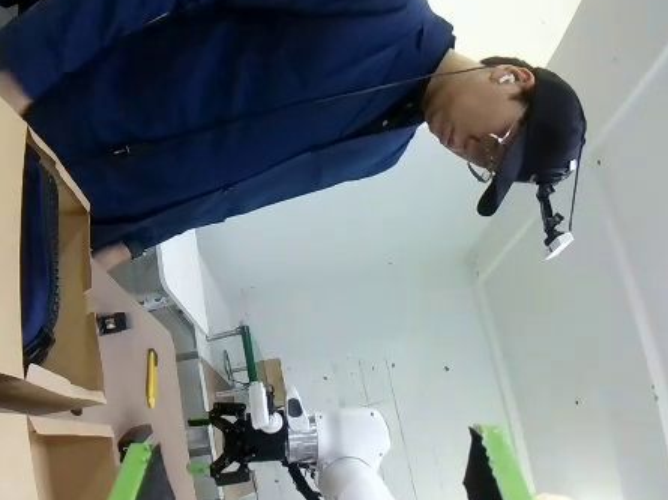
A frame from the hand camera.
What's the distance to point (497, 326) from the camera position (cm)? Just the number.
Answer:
361.6
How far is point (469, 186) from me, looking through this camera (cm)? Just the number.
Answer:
329.9
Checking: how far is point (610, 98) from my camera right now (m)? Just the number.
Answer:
2.331
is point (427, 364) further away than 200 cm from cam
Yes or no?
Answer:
Yes.
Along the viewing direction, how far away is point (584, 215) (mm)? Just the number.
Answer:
2628
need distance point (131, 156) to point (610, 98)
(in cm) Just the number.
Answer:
234.5
